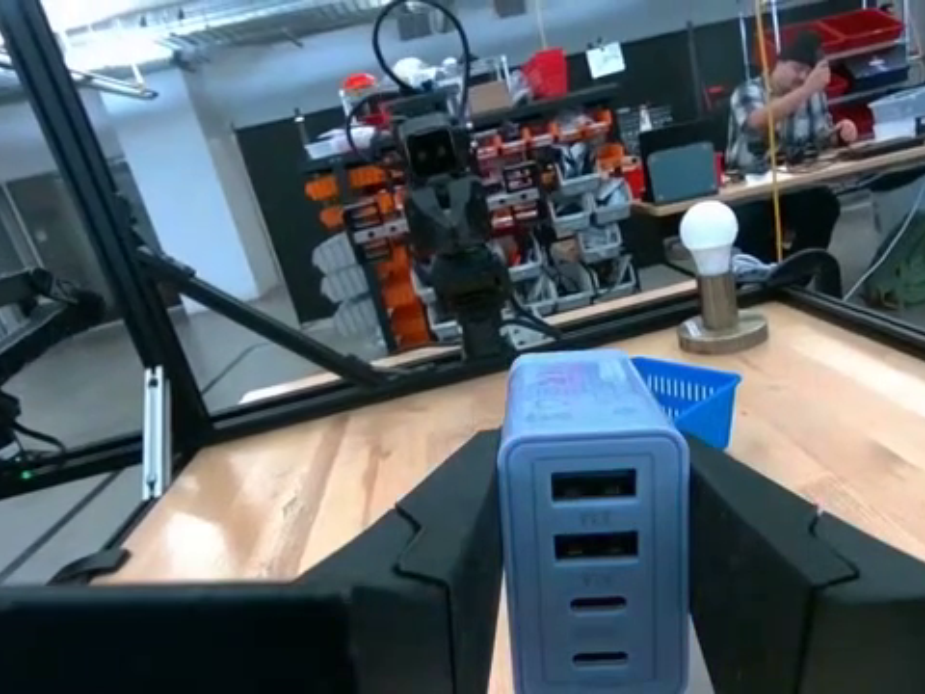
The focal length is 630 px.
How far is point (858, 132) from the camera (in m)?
2.751
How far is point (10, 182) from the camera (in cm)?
426.7
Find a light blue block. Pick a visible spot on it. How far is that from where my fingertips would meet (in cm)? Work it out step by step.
Where the fingertips would meet: at (583, 456), depth ≈ 10.9 cm
Light blue block: at (573, 480), depth ≈ 8.5 cm
Ahead = object depth − fingertip depth = 8.5 − 10.9 = -2.4 cm
Right of the fingertips ≈ -0.4 cm
Down from the fingertips ≈ -0.1 cm
Straight-line distance = √(ahead² + right² + down²) = √((-2.4)² + (-0.4)² + (-0.1)²) = 2.4 cm
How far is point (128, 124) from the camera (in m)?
4.351
